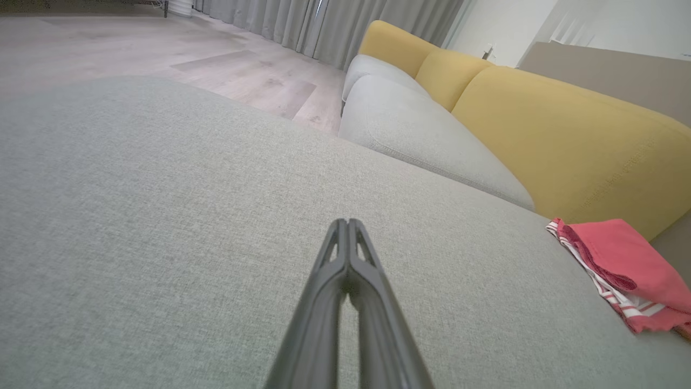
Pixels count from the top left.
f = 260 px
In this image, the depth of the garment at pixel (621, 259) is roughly 13.9 inches.
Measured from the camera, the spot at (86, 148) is 8.4 inches away.
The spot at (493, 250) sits 12.2 inches from the camera.
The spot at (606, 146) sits 25.5 inches from the camera.
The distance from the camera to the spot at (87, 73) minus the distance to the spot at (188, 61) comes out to -21.4 inches.
